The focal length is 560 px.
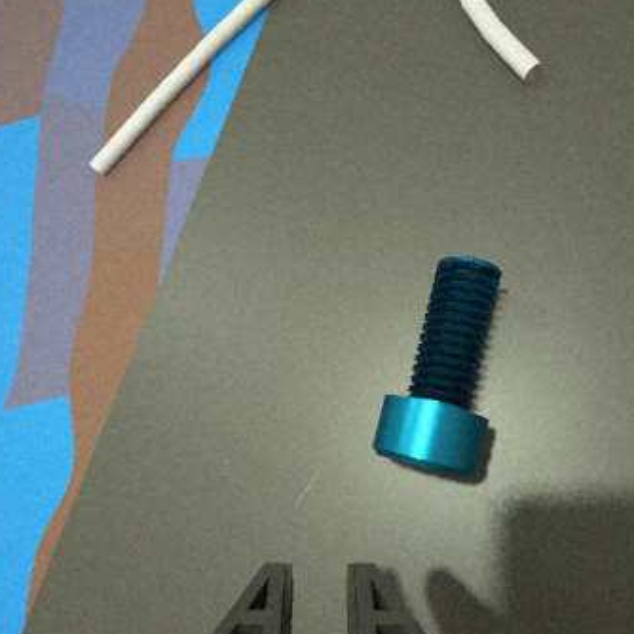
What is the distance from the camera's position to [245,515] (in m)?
0.190

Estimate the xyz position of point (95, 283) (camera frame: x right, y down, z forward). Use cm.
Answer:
(-9.3, -1.3, 24.1)

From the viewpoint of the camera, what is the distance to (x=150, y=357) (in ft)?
0.727

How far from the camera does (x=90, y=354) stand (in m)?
0.232

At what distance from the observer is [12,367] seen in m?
0.245

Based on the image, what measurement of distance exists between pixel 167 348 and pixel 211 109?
10.1 centimetres

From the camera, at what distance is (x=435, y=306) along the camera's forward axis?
16.8 cm

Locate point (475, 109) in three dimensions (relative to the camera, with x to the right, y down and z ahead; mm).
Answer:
(54, -70, 205)

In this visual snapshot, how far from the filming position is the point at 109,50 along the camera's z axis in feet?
0.901

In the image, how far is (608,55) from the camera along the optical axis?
0.637 ft

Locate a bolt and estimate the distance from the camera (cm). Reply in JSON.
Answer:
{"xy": [445, 374], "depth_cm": 15.8}

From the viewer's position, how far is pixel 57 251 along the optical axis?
25.3 centimetres
